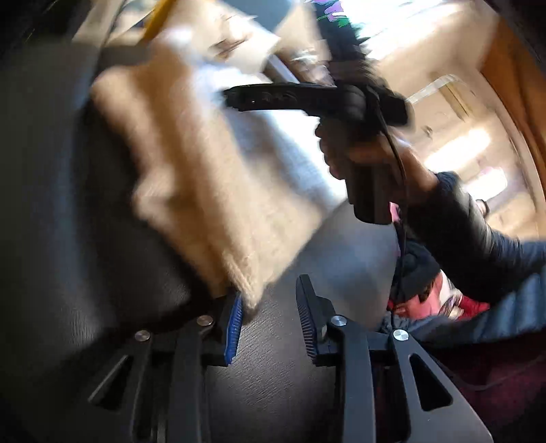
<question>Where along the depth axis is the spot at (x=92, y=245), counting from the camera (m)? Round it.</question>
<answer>approx. 0.10 meters</answer>
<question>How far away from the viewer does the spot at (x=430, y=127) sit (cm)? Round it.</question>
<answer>approx. 208 centimeters</answer>
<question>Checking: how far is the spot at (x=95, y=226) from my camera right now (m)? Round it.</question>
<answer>approx. 0.10 meters</answer>
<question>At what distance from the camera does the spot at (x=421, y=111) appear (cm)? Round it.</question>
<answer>approx. 208 centimeters</answer>
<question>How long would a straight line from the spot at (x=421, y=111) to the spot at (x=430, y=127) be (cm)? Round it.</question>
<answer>approx. 26 centimeters</answer>
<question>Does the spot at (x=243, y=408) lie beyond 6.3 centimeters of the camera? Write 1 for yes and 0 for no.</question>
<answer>1</answer>
